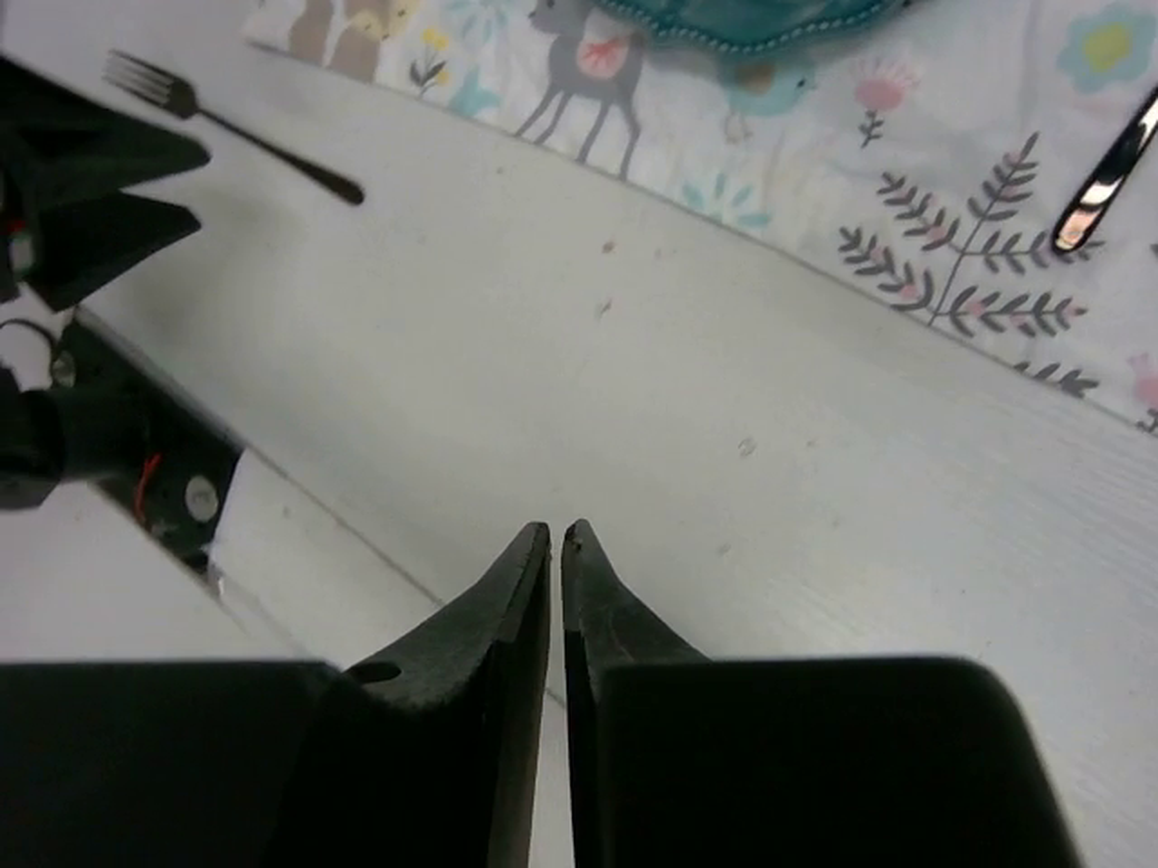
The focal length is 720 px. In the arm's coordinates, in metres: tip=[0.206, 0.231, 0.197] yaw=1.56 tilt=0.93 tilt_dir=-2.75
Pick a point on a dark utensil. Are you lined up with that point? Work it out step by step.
Dark utensil: at (1104, 185)
Where the gripper would land if it went straight down: (764, 466)
Offset right in the picture ≈ 0.115 m
Offset up in the picture ≈ 0.096 m
Picture right, in the arm's axes = (cos(yaw), sin(yaw)) = (cos(1.56), sin(1.56)) = (0.011, 1.000)
Picture up, in the arm's axes = (-sin(yaw), cos(yaw)) = (-1.000, 0.011)
Move = offset right × picture right + offset up × picture up = 0.115 × (0.011, 1.000) + 0.096 × (-1.000, 0.011) = (-0.095, 0.116) m
Goal = tip + move = (0.206, 0.231) + (-0.095, 0.116) = (0.111, 0.347) m
Length of the move = √((-0.095)² + 0.116²) = 0.150 m
Lined up (within 0.02 m)? 0.150 ≥ 0.02, so no
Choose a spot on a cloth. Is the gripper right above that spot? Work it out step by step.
Cloth: at (911, 154)
Where the gripper would land if it went straight down: (764, 466)
Offset right in the picture ≈ 0.057 m
Offset up in the picture ≈ 0.117 m
Picture right, in the arm's axes = (cos(yaw), sin(yaw)) = (cos(1.56), sin(1.56)) = (0.011, 1.000)
Picture up, in the arm's axes = (-sin(yaw), cos(yaw)) = (-1.000, 0.011)
Move = offset right × picture right + offset up × picture up = 0.057 × (0.011, 1.000) + 0.117 × (-1.000, 0.011) = (-0.116, 0.058) m
Goal = tip + move = (0.206, 0.231) + (-0.116, 0.058) = (0.090, 0.289) m
Length of the move = √((-0.116)² + 0.058²) = 0.130 m
Lined up (within 0.02 m)? 0.130 ≥ 0.02, so no
